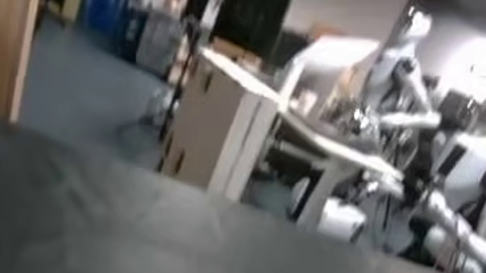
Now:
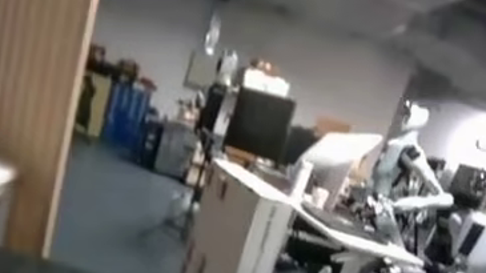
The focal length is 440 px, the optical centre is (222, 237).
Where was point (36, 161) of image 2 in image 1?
[0, 21]
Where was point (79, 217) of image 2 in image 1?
[50, 105]
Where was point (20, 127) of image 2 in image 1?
out of view
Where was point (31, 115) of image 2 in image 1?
out of view
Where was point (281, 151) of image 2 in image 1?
[272, 49]
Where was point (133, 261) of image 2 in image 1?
[107, 156]
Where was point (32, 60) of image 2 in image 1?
out of view
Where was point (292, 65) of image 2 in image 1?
out of view
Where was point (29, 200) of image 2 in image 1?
out of view
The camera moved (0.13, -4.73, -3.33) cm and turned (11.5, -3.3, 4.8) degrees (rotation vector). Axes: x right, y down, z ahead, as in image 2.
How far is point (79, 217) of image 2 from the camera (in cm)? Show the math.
In image 1: (50, 105)
Lens distortion: small
With the camera's turn undone = (50, 105) rotated by (-11.5, 3.3, -4.8) degrees = (78, 211)
Disparity in y = 211 - 217 = -6 px, too small to triangulate
Depth: about 341.1 cm
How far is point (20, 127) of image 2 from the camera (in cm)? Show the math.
In image 1: out of view, so can't triangulate
Depth: about 121.3 cm
